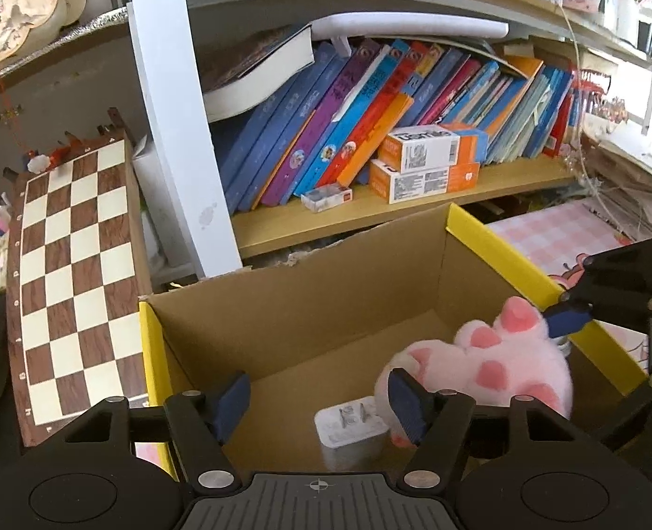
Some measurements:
- closer to viewer the spot at pixel 491,438 vs the spot at pixel 315,311: the spot at pixel 491,438
- d(the spot at pixel 67,513, the spot at pixel 40,414): 251 mm
- viewer distance to the spot at pixel 107,156: 292 mm
- closer: the spot at pixel 274,324 or the spot at pixel 67,513: the spot at pixel 67,513
- the spot at pixel 477,307 camera distance: 266 mm
- the spot at pixel 40,414 z distance from camera: 192 mm
